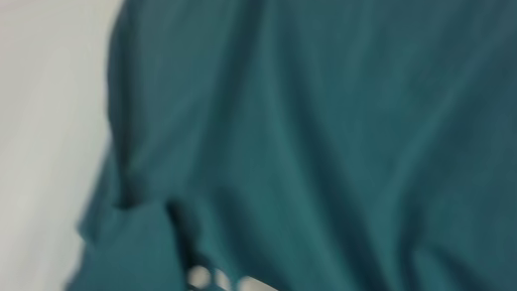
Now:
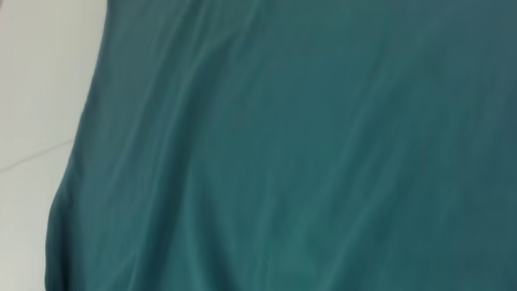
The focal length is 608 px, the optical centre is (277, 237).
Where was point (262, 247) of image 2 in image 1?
[352, 86]
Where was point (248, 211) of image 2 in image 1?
[338, 47]
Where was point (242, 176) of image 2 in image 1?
[333, 7]
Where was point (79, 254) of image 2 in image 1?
[141, 84]
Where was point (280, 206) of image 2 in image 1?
[377, 42]
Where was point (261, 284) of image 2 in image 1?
[348, 126]
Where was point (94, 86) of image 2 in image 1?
out of view
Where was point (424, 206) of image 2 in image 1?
out of view
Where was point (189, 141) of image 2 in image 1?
out of view
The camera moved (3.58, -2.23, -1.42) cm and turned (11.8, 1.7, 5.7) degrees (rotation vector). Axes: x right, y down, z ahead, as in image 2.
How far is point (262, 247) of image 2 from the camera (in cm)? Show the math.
Match in image 1: (352, 86)
Lens distortion: small
With the camera's turn undone = (352, 86) rotated by (-11.8, -1.7, -5.7) degrees = (323, 209)
Parallax in x = 323 − 262 = 61 px
Pixels from centre = 323 − 277 = 46 px
Depth = (focal length × move right − pixels from centre × move ahead) / parallax = (608 × 3.58 − 46 × (-1.42)) / 61 = (2176.64 − (-65.32)) / 61 = 2241.96 / 61 = 36.8 cm
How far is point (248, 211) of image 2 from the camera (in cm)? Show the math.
Match in image 1: (338, 47)
Lens distortion: small
With the camera's turn undone = (338, 47) rotated by (-11.8, -1.7, -5.7) degrees = (305, 174)
Parallax in x = 305 − 248 = 57 px
Pixels from centre = 305 − 277 = 28 px
Depth = (focal length × move right − pixels from centre × move ahead) / parallax = (608 × 3.58 − 28 × (-1.42)) / 57 = (2176.64 − (-39.76)) / 57 = 2216.4 / 57 = 38.9 cm
